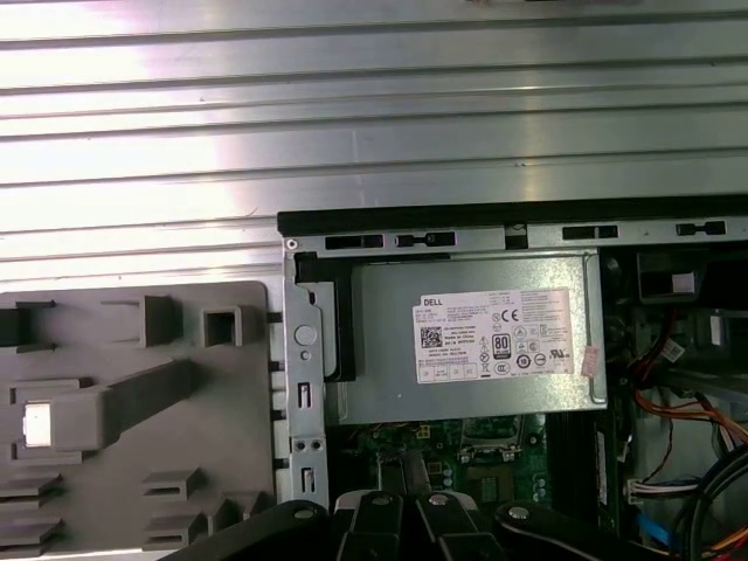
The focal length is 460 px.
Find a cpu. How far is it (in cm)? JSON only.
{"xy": [40, 424], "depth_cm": 35.4}
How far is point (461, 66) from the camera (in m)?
0.393
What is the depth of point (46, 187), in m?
0.381
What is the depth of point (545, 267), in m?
0.226
